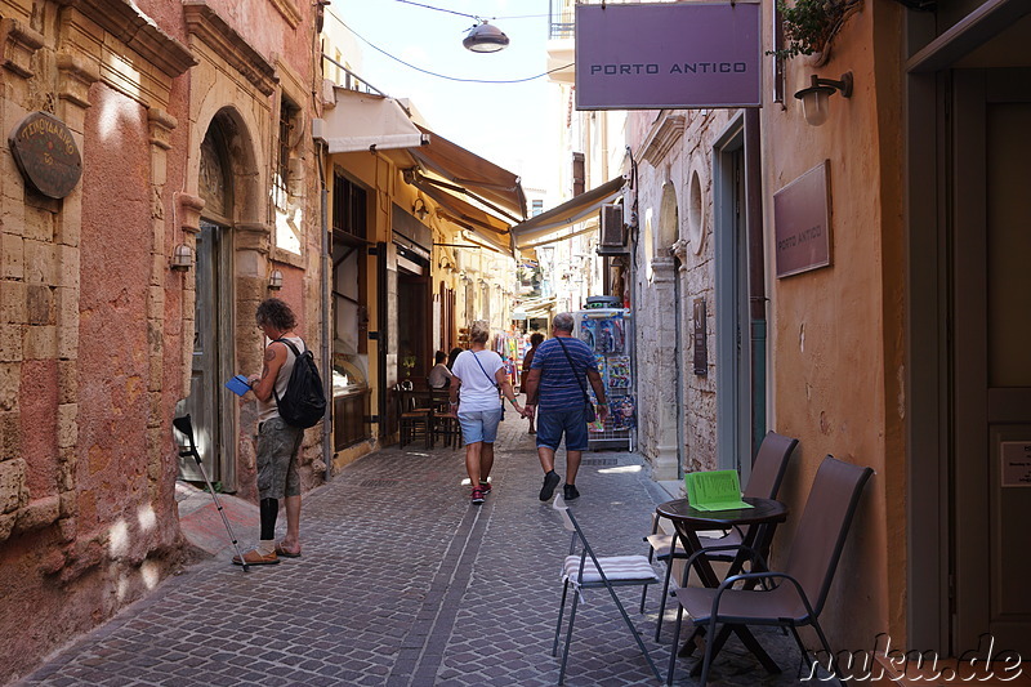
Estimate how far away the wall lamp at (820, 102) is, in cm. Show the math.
Endpoints: (804, 119), (852, 72)
Physical span ≈ 28.7 cm
Apparent span = √((852 - 804)² + (119 - 72)²) = 67 px
Focal length ≈ 960 px
Distance from the camera = focal length × physical span / apparent span = 960 × 28.7 / 67 = 411.2 cm
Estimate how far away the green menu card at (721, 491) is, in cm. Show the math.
Endpoints: (685, 476), (750, 506)
Physical span ≈ 32.4 cm
Apparent span = √((750 - 685)² + (506 - 476)²) = 72 px
Distance from the camera = focal length × physical span / apparent span = 960 × 32.4 / 72 = 432.0 cm
